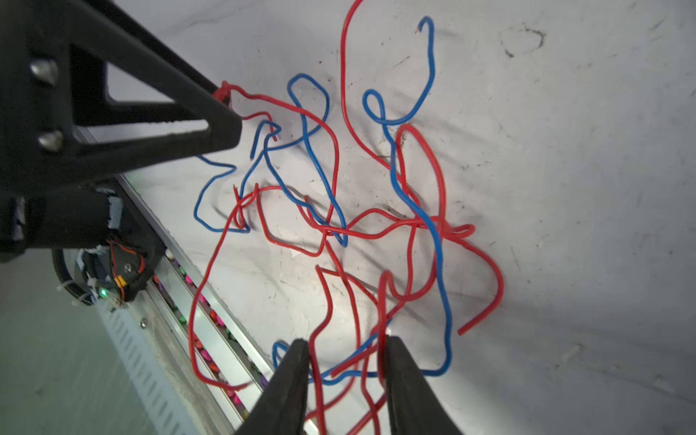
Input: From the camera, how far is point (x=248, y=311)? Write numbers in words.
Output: Twenty centimetres
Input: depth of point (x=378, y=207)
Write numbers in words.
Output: Seventeen centimetres
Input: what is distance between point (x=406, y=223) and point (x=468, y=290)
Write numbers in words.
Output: Five centimetres
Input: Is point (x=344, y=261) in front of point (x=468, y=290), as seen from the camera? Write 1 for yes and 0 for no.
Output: 0
